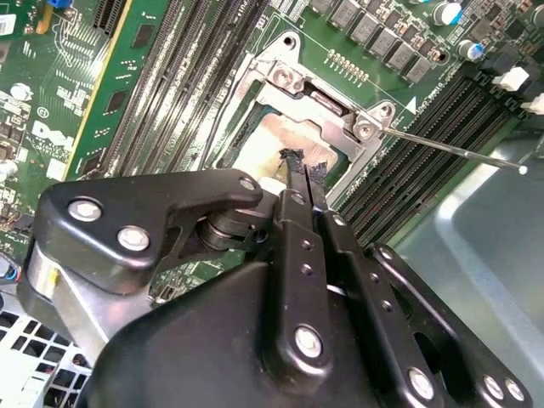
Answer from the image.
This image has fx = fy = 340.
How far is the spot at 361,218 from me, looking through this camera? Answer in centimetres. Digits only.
19.2
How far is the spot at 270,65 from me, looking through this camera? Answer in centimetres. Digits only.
14.8
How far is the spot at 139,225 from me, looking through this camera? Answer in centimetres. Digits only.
7.4
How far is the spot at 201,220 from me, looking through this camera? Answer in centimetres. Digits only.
10.8
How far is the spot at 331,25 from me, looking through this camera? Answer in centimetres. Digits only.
14.2
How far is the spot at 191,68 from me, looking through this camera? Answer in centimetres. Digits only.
14.7
